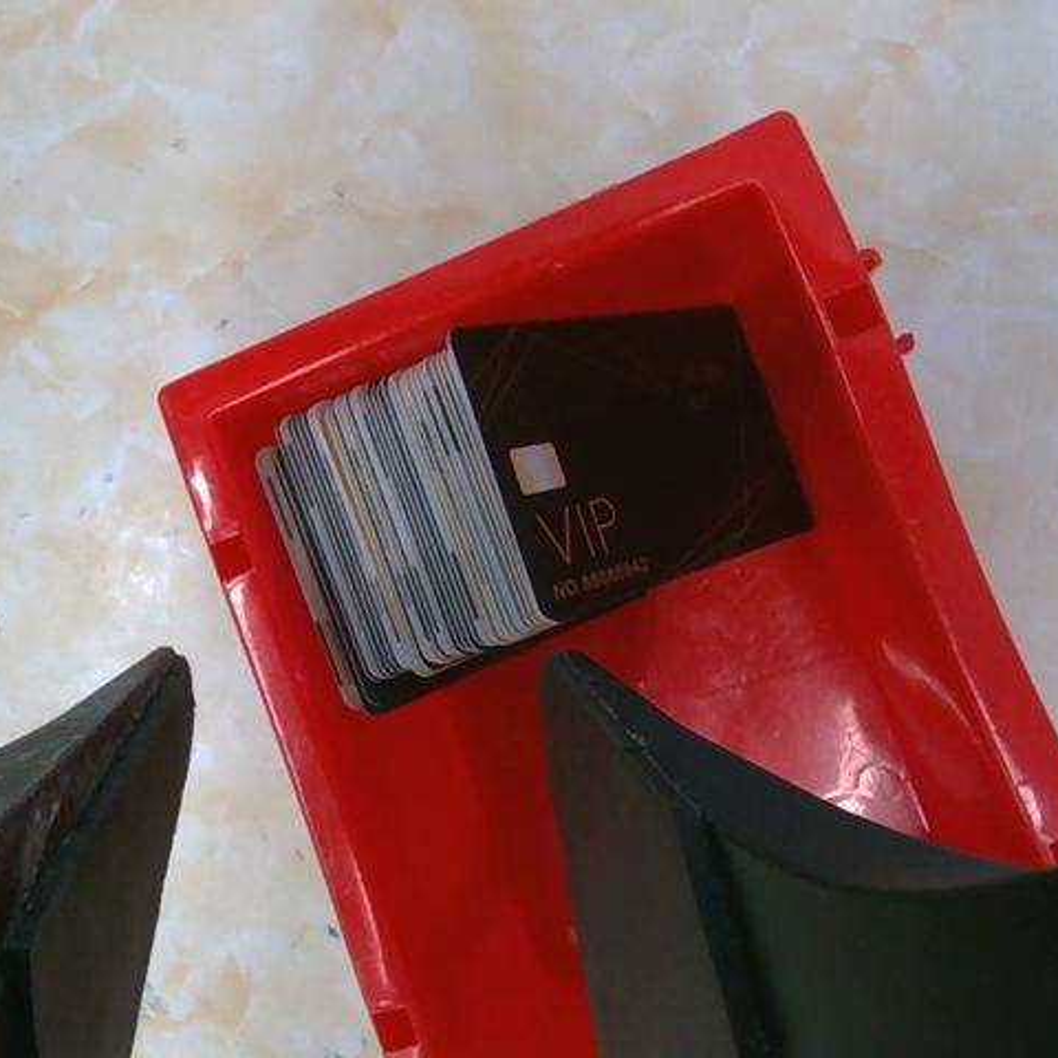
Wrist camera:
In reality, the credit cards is 2 inches wide.
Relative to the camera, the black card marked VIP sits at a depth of 7 inches.
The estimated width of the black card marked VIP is 2 inches.
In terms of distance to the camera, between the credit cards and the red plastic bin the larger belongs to the red plastic bin.
